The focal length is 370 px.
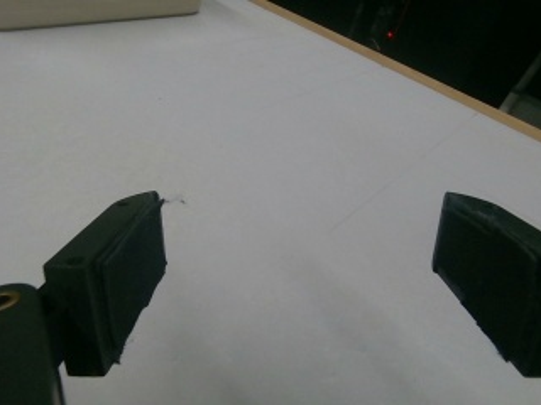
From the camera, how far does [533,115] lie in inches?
55.50

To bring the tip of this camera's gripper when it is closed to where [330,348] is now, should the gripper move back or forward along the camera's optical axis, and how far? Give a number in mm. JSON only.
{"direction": "forward", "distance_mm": 45}

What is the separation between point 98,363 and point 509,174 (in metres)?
0.33

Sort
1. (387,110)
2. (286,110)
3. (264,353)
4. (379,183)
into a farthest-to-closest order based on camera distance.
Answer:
(387,110) > (286,110) > (379,183) > (264,353)

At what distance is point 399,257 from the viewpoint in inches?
8.13

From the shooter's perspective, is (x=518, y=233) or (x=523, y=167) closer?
(x=518, y=233)

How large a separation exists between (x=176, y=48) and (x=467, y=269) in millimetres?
348

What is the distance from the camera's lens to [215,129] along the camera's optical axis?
0.870ft

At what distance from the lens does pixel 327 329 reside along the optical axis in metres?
0.16

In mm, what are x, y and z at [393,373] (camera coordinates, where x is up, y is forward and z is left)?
(-73, 155, -52)

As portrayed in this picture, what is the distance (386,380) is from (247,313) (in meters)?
0.06

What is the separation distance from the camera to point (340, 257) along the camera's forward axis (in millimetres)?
198

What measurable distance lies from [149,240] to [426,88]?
405 millimetres

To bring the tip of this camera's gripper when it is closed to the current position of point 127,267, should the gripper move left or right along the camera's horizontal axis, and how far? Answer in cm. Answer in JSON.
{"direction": "left", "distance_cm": 3.9}

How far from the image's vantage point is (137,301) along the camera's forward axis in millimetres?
83

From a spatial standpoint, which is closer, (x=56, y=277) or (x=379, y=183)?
(x=56, y=277)

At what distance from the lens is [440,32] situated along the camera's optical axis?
61.20 inches

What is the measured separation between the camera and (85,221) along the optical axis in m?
0.18

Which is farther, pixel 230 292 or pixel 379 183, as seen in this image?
pixel 379 183

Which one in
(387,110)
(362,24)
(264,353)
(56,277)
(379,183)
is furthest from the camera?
(362,24)

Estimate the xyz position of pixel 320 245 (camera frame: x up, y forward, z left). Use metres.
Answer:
(-0.024, 0.201, -0.027)

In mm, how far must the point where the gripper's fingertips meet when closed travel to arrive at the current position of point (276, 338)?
68

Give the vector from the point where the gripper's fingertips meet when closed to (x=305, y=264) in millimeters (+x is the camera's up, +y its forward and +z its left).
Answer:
(-25, 77, -9)

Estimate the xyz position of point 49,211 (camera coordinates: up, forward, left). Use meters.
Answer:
(-0.005, 0.182, 0.110)

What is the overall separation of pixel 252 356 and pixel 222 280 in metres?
0.04

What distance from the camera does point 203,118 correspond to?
10.73 inches

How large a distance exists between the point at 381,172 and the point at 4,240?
0.23m
